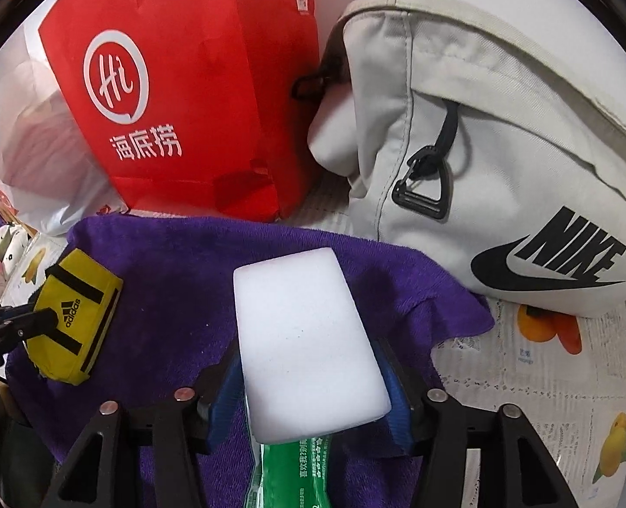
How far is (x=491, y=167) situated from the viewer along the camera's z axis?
0.107 m

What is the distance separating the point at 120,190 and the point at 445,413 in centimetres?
34.1

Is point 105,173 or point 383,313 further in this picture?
point 105,173

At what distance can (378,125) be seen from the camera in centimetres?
14.1

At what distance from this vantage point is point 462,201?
0.124 m

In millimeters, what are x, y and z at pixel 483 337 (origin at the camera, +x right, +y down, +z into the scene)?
(120, 56, 153)

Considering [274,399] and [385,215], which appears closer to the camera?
[274,399]

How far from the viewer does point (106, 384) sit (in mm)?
139

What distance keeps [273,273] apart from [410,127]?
106 mm

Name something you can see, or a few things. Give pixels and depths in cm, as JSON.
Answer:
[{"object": "purple towel", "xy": [174, 283], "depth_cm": 19.0}, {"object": "green packet", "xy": [288, 490], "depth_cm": 9.4}, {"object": "red paper bag", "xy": [197, 110], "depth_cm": 13.9}, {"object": "pale Nike bag", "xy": [500, 153], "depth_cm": 10.1}, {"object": "white sponge block", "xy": [305, 344], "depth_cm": 9.4}]

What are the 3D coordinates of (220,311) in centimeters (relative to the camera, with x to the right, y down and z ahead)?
(-6.4, 3.9, 17.4)

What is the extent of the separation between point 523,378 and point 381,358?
5.42 inches

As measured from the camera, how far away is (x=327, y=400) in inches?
3.13

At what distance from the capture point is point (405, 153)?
136 millimetres

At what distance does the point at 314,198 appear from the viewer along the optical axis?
9.59 inches

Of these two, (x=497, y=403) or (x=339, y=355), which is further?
(x=497, y=403)

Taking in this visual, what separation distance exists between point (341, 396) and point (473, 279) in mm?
122

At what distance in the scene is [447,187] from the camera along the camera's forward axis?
0.125m
